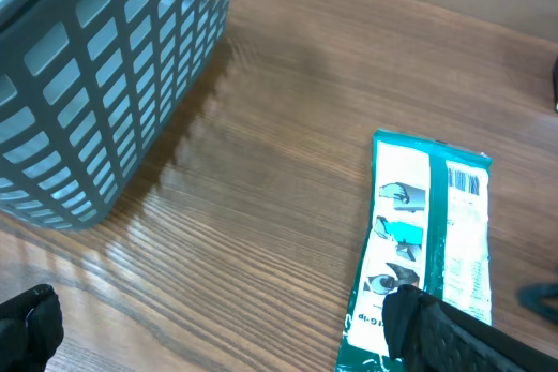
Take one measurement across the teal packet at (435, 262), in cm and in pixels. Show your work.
Actual size ≈ 13.4 cm
Endpoints: (362, 251), (489, 271)
Size in pixels = √((489 - 362)² + (271 - 251)²) = 129 px
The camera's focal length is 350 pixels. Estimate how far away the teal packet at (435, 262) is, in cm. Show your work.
Distance from the camera = focal length × actual size / size in pixels = 350 × 13.4 / 129 = 36.4 cm
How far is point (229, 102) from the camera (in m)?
0.449
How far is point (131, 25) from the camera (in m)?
0.217
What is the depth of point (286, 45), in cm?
50.2
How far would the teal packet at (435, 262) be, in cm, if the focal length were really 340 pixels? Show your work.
Distance from the camera = focal length × actual size / size in pixels = 340 × 13.4 / 129 = 35.3 cm
